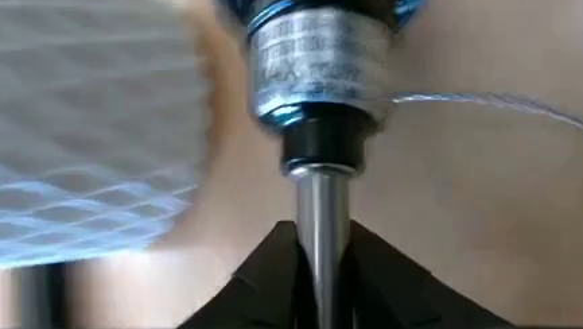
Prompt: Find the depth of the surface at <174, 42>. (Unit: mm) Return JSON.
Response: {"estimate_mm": 157}

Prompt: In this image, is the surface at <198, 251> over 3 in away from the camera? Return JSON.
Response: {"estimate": true}

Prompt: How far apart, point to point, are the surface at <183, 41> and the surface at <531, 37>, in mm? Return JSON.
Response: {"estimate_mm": 113}

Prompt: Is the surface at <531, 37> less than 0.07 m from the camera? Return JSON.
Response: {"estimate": false}

